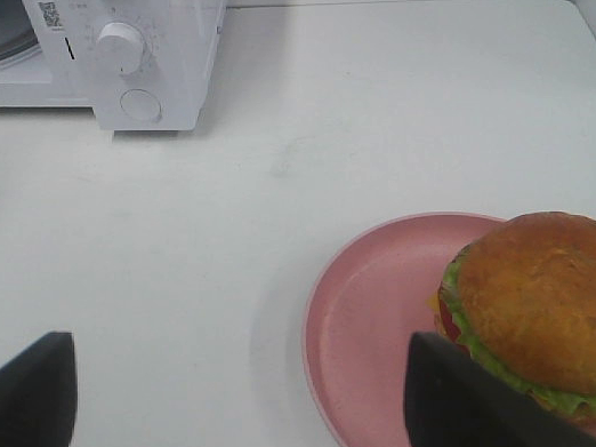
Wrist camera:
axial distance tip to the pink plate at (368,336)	22.5 cm.
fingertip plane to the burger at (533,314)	13.2 cm.
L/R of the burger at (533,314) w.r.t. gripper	Right.
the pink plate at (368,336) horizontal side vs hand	Right.
